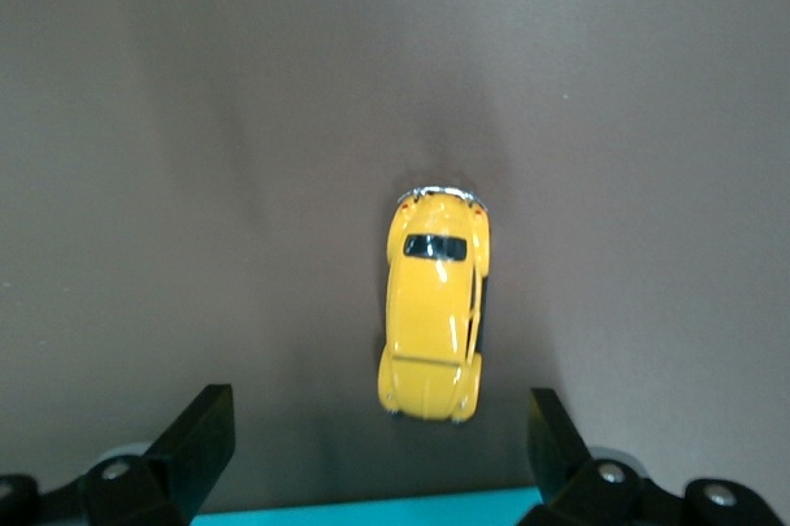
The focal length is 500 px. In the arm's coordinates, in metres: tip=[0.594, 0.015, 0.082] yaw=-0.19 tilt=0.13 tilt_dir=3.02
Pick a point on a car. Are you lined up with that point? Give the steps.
Car: pixel (437, 307)
Spot straight below the gripper: (407, 343)
Error right in the picture ≈ 0.013 m
Error up in the picture ≈ 0.017 m
Picture right, in the arm's axes = (cos(yaw), sin(yaw)) = (cos(-0.19), sin(-0.19)) = (0.982, -0.189)
Picture up, in the arm's axes = (-sin(yaw), cos(yaw)) = (0.189, 0.982)
Move = error right × picture right + error up × picture up = 0.013 × (0.982, -0.189) + 0.017 × (0.189, 0.982) = (0.016, 0.014) m
Target = tip + move = (0.594, 0.015) + (0.016, 0.014) = (0.610, 0.029) m
Distance to move = √(0.016² + 0.014²) = 0.021 m
Lined up (within 0.02 m)? 0.021 ≥ 0.02, so no
